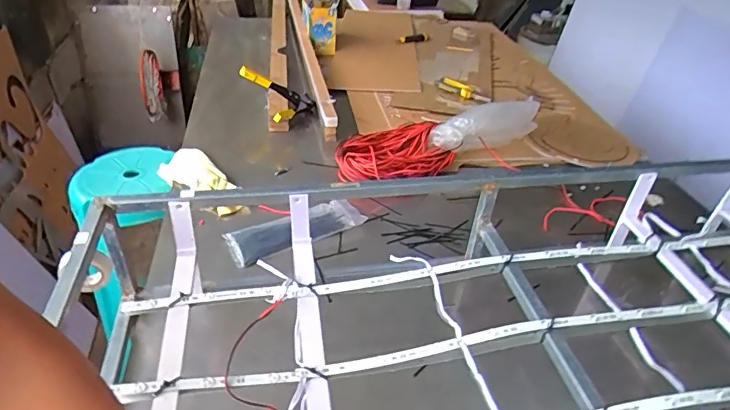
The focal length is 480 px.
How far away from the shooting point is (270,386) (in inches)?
23.53

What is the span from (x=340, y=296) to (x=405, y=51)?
1364 millimetres

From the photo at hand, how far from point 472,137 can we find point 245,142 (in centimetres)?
64.9

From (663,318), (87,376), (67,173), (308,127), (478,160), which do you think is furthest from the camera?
(67,173)

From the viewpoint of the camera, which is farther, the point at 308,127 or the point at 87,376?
the point at 308,127

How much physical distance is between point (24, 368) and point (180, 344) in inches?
13.99

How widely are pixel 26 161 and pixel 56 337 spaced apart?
1.98 metres

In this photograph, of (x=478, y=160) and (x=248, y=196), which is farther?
(x=478, y=160)

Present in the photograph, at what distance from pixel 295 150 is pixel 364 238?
0.47 m

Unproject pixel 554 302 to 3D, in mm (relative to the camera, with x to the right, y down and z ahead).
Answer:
(352, 181, 897)

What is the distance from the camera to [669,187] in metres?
1.15

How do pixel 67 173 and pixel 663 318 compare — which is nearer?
pixel 663 318

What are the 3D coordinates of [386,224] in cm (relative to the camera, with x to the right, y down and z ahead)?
(4.6, 4.2, 102.2)

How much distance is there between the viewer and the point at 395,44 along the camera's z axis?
1.96m

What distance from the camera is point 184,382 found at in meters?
0.58

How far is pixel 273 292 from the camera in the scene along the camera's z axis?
0.70 meters

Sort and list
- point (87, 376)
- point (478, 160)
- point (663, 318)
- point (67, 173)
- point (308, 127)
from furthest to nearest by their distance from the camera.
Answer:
point (67, 173)
point (308, 127)
point (478, 160)
point (663, 318)
point (87, 376)

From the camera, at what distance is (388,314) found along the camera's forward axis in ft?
2.60

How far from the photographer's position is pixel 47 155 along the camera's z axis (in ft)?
6.49

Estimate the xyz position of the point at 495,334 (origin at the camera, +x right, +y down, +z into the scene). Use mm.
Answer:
(176, 174, 650)

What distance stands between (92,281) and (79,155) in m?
2.07

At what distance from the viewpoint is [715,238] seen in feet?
2.83

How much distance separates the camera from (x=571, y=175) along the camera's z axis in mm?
814
